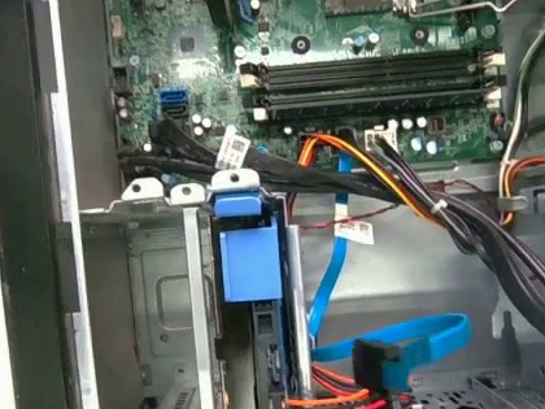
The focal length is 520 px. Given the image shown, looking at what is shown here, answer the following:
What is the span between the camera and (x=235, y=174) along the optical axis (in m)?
0.190

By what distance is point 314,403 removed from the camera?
0.618 feet

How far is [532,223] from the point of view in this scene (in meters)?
0.294

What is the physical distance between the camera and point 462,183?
0.338m

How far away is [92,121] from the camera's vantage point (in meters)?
0.276

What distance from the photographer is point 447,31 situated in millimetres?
338

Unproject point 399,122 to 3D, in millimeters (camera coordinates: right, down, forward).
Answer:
(79, -51, 331)

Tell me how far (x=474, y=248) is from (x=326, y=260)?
0.104 metres

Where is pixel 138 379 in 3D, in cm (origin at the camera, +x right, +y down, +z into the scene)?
(-8.6, 11.2, 31.9)

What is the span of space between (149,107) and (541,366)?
0.954 ft

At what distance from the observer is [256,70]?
1.044 feet

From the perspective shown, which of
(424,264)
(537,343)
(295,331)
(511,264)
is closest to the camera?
(295,331)

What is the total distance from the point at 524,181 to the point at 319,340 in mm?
161

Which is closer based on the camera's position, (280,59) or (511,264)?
(511,264)

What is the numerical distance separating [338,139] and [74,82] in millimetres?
141

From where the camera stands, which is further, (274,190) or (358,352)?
(274,190)

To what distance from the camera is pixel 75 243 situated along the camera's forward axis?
17.7 cm
